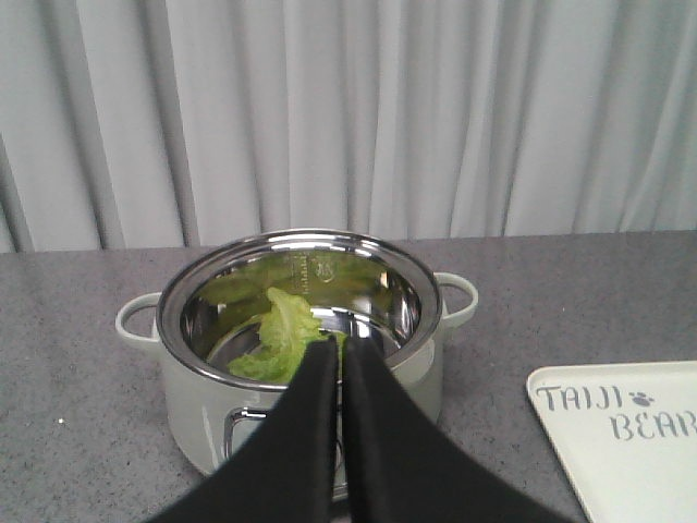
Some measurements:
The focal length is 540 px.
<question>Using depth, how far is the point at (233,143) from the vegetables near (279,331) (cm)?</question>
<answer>The distance is about 35.0 cm.</answer>
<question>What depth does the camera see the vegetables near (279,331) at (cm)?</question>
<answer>The vegetables near (279,331) sits about 50.4 cm away.</answer>
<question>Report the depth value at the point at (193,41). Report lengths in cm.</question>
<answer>About 69.2 cm from the camera.</answer>
